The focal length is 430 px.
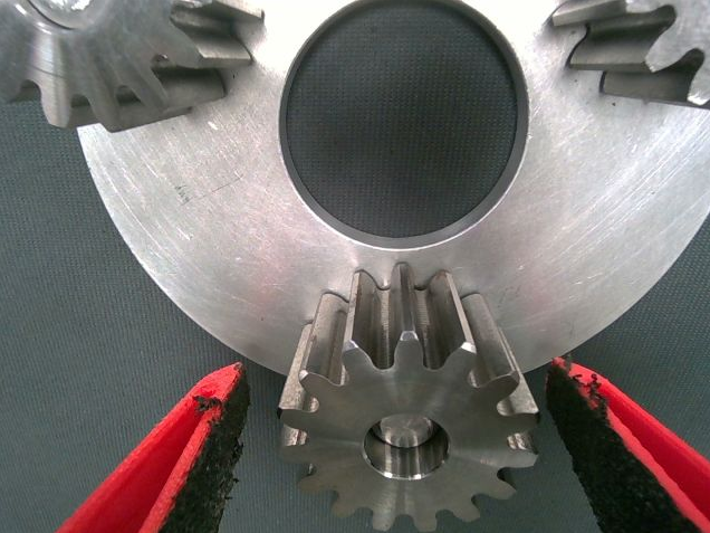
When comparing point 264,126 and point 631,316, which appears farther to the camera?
point 631,316

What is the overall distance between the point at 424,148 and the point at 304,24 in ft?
0.112

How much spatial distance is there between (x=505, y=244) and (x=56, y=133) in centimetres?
10.3

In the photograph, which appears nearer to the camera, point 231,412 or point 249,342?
point 231,412

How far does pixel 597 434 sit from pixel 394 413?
1.43 inches

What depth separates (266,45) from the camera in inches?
3.12

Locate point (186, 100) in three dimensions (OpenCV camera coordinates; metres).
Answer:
(-0.027, -0.027, 0.069)

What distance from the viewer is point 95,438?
13.9 cm

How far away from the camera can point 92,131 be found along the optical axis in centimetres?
8.7

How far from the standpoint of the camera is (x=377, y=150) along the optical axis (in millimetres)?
92

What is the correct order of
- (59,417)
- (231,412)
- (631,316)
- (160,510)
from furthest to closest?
1. (59,417)
2. (631,316)
3. (231,412)
4. (160,510)

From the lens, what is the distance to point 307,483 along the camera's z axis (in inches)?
3.41

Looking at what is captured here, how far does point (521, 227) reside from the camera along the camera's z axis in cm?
9.3

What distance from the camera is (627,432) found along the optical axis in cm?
7.1

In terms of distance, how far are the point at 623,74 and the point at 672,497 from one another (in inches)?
2.66

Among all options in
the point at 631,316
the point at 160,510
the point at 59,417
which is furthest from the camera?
the point at 59,417

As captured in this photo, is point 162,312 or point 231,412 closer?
point 231,412

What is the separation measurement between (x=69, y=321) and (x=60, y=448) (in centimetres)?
5.3

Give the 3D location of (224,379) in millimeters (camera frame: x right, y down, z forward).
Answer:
(-26, 22, 86)

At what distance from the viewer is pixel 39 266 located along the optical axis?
0.112m

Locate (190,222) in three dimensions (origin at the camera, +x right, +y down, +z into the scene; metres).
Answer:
(-0.037, -0.010, 0.095)

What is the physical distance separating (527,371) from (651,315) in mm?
35

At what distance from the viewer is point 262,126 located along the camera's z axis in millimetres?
86
